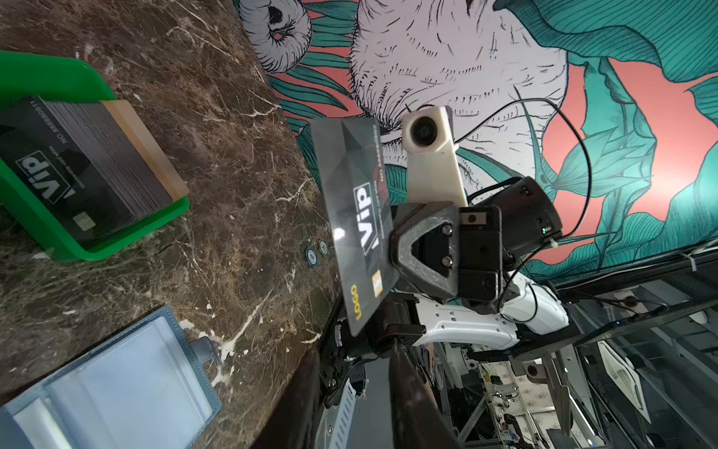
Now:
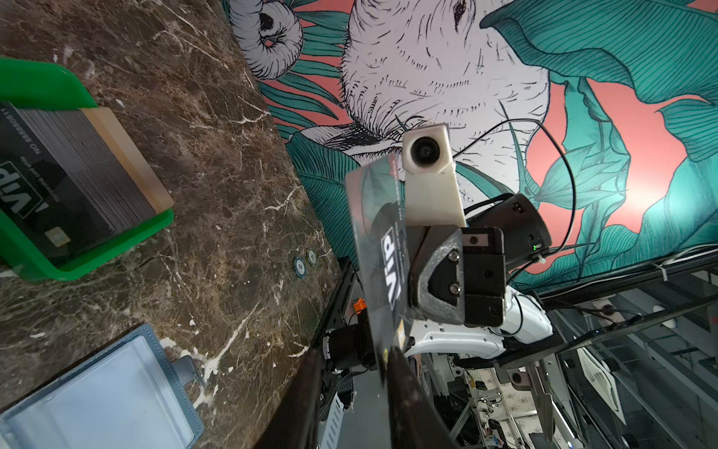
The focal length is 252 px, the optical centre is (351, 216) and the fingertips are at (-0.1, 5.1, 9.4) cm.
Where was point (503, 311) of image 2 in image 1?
[506, 293]
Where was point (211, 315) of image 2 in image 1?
[226, 300]
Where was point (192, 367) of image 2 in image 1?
[210, 347]
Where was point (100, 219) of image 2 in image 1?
[122, 205]
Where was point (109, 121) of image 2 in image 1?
[128, 113]
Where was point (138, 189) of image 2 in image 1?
[155, 178]
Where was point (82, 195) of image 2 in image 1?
[105, 182]
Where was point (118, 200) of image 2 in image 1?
[137, 187]
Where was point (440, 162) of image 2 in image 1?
[438, 141]
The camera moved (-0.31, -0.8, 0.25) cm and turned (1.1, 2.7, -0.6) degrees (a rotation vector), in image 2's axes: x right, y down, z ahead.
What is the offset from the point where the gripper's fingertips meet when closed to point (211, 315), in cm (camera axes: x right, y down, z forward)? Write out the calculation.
Match in image 1: (226, 300)
Lens distortion: small
Corrected for the turn = (226, 300) rotated by (-1.1, -2.7, 0.6) degrees = (209, 306)
Shift in y = 306 - 315 = -9 px, too small to triangulate
Depth by eye ≈ 27.7 cm
Right of the camera ≈ -15.4 cm
Down from the camera ≈ 10.1 cm
From the fingertips = (right, down, depth) - fingertips = (-15.4, 10.1, 27.7) - (-0.1, 5.1, 9.4) = (-15.3, 5.0, 18.3) cm
Would the fingertips close on that exact spot? no
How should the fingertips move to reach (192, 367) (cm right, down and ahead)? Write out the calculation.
Match in image 1: (210, 347)
Lens distortion: small, but non-square pixels can throw off triangulation
Depth by eye ≈ 22.0 cm
Right of the camera ≈ -13.9 cm
Down from the camera ≈ 12.3 cm
From the fingertips = (right, down, depth) - fingertips = (-13.9, 12.3, 22.0) - (-0.1, 5.1, 9.4) = (-13.8, 7.2, 12.6) cm
Would the fingertips close on that exact spot? no
